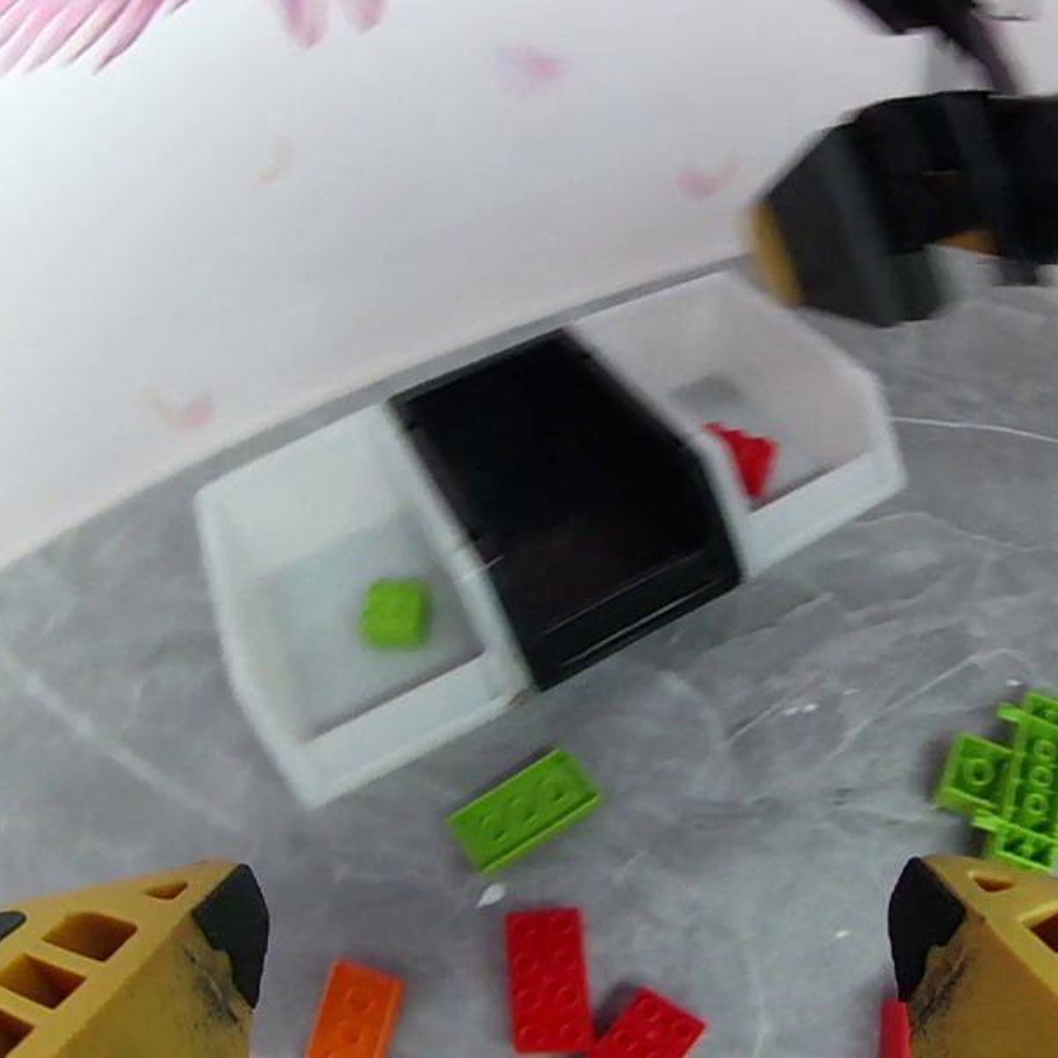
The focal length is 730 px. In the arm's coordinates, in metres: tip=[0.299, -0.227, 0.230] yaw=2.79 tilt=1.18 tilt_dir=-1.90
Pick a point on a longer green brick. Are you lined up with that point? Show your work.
Longer green brick: at (522, 811)
Spot straight below the gripper: (622, 1008)
Offset right in the image ≈ -0.043 m
Offset up in the image ≈ 0.093 m
Image right, in the arm's axes = (cos(yaw), sin(yaw)) = (cos(2.79), sin(2.79)) = (-0.939, 0.344)
Image up, in the arm's axes = (-sin(yaw), cos(yaw)) = (-0.344, -0.939)
Move = offset right × image right + offset up × image up = -0.043 × (-0.939, 0.344) + 0.093 × (-0.344, -0.939) = (0.008, -0.102) m
New position = tip + move = (0.299, -0.227) + (0.008, -0.102) = (0.307, -0.329) m
Distance to move = √(0.008² + (-0.102)²) = 0.102 m
Lined up (within 0.02 m)? 0.102 ≥ 0.02, so no
